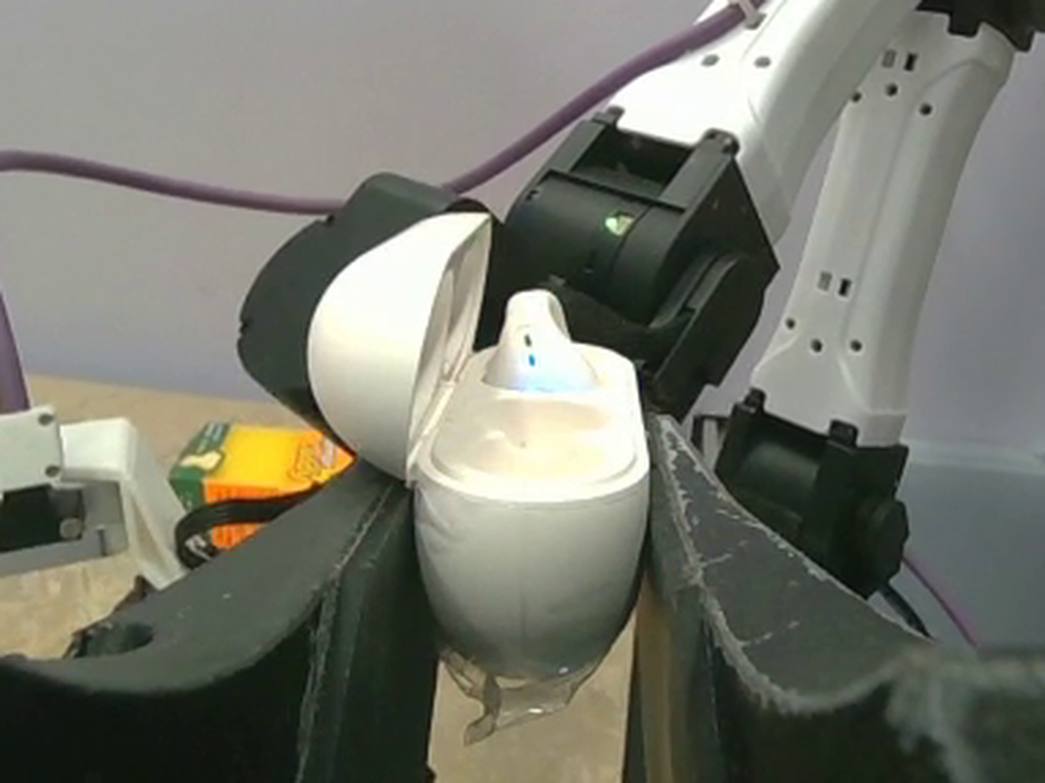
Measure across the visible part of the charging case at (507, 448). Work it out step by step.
Real size ≈ 4.9 cm
Opposite edges: (396, 238), (611, 643)
Apparent size = √((611 − 396)² + (643 − 238)²) = 459 px
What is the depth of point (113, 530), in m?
0.280
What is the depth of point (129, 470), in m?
0.282
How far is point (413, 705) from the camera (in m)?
0.122
